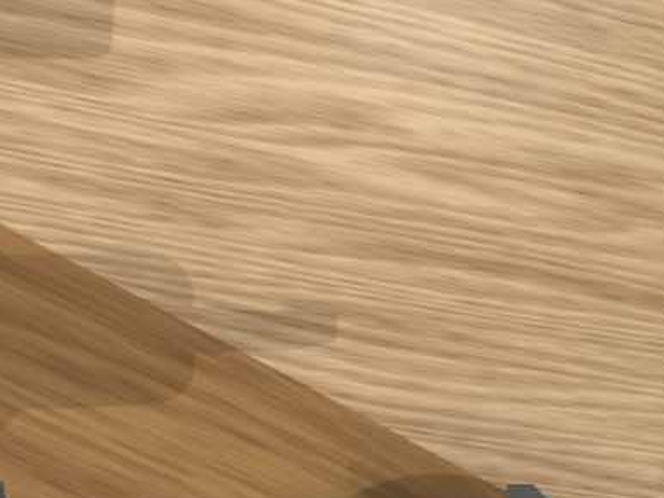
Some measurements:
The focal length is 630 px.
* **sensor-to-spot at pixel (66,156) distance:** 15.0 cm
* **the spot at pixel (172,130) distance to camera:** 15.2 cm
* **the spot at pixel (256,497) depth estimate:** 19.7 cm
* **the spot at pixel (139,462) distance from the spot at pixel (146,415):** 1.7 cm
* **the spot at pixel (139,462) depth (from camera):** 18.6 cm
